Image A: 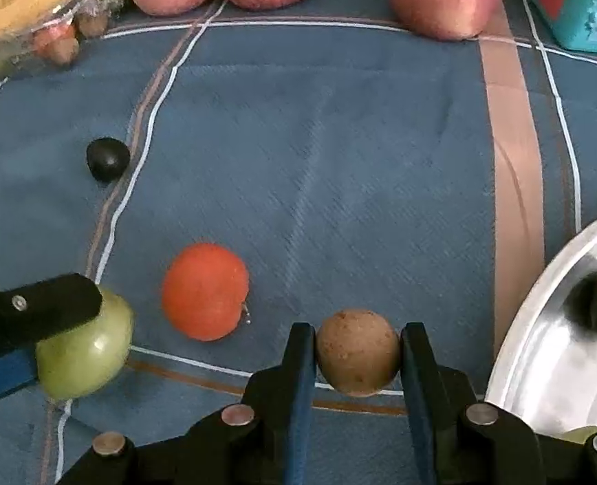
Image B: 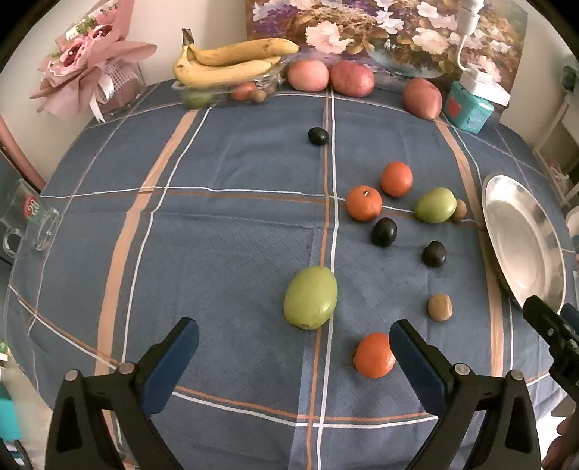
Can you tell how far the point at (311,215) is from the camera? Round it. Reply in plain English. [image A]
In camera coordinates, the point at (311,215) has a depth of 20 cm.
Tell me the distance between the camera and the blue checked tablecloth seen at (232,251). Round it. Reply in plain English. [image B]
Along the camera's viewing axis, the blue checked tablecloth seen at (232,251) is 21 cm out.
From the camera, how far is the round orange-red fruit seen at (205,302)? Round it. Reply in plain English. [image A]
The round orange-red fruit seen at (205,302) is at a depth of 16 cm.
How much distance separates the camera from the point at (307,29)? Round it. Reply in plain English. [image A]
By my estimate, the point at (307,29) is 26 cm from the camera.
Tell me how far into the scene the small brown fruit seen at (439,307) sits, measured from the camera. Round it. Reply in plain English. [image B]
In camera coordinates, the small brown fruit seen at (439,307) has a depth of 17 cm.
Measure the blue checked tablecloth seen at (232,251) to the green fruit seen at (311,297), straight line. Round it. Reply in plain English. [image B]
The direct distance between the blue checked tablecloth seen at (232,251) and the green fruit seen at (311,297) works out to 9 cm.
